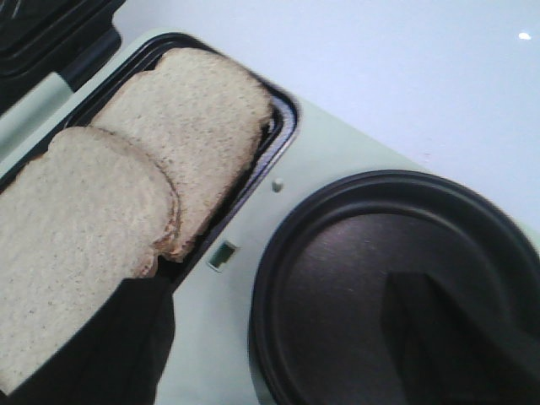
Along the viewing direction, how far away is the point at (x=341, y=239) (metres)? 0.250
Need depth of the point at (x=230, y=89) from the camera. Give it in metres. 0.273
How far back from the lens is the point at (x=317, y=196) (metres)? 0.235
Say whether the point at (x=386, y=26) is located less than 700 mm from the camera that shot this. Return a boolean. true
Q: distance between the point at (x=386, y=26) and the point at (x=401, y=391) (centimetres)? 31.3
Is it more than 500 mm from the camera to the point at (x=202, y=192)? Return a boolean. false
